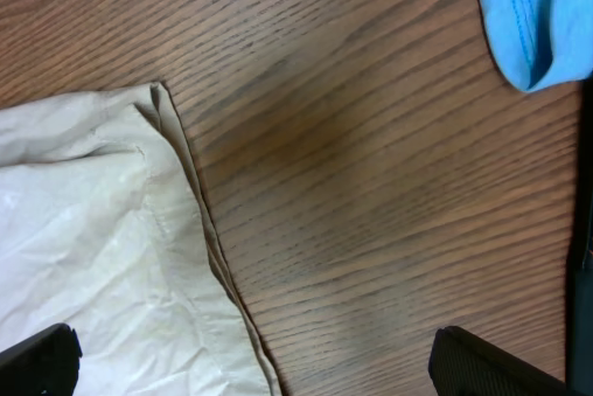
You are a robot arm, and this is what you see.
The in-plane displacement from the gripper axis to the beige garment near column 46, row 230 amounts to 13.2 centimeters to the left and 4.1 centimeters down.
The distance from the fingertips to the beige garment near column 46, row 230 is 19.5 centimeters.
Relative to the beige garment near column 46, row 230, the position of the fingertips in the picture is lower.
